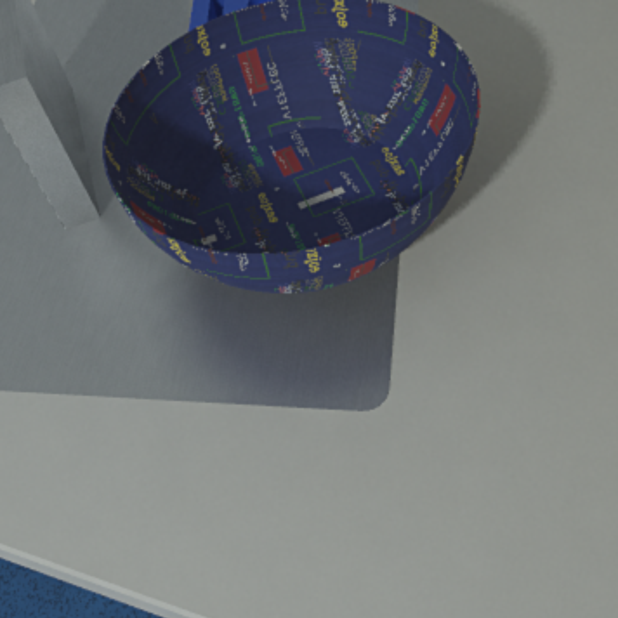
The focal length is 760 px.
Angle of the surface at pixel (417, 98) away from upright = 29°
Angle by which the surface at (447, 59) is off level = 81°
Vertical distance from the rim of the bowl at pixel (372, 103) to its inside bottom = 6.6 centimeters
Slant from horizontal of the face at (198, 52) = 80°
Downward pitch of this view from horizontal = 54°
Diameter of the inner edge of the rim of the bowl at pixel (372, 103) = 17.9 centimeters
